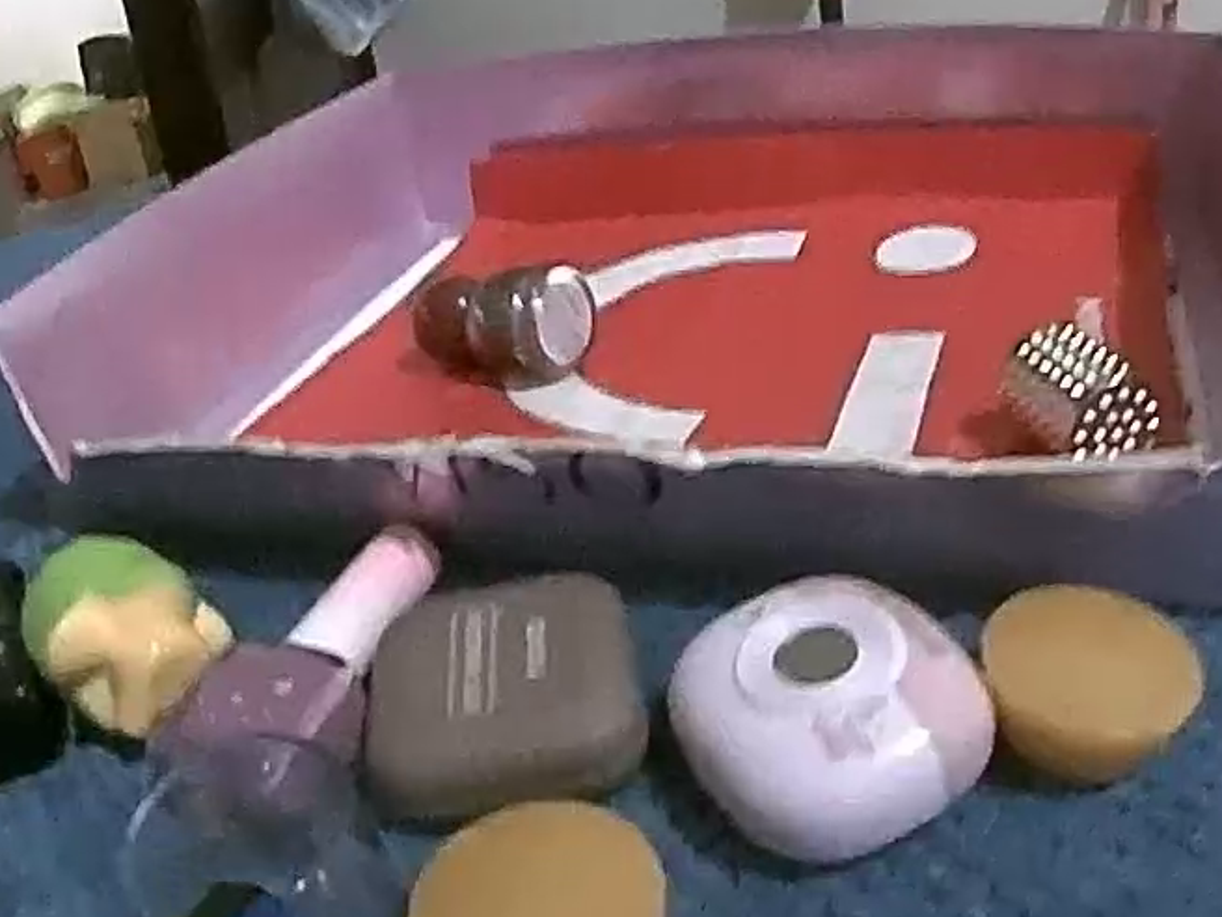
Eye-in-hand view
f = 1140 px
**Question:** Suppose you skip the lilac polish bottle at (289, 698) except when it is nearer the camera than the dark red round bottle at (511, 317). Do you skip the lilac polish bottle at (289, 698)?
**Answer:** no

**Question:** If the lilac polish bottle at (289, 698) and the dark red round bottle at (511, 317) were packed in a box in reverse order from how the photo shows them, which side would the dark red round bottle at (511, 317) be on, right or left?
**Answer:** left

**Question:** Which way would a fan aimed from the lilac polish bottle at (289, 698) at the dark red round bottle at (511, 317) push the air, left or right as seen by the camera?
**Answer:** right

